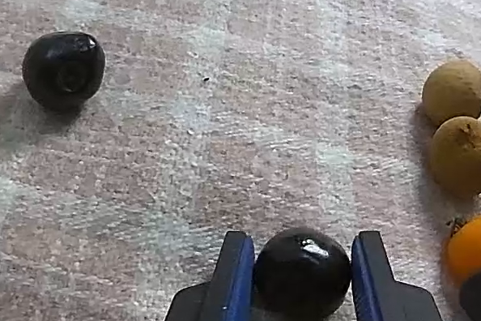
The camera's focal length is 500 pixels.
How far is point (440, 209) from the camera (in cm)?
16.4
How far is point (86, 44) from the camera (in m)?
0.132
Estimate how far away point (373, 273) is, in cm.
10.2
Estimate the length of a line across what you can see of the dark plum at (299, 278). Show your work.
Actual size ≈ 2.4 cm
Edge pixels: (281, 316), (322, 232)
Size in the image = √((322 − 281)² + (316 − 232)²) = 93 px
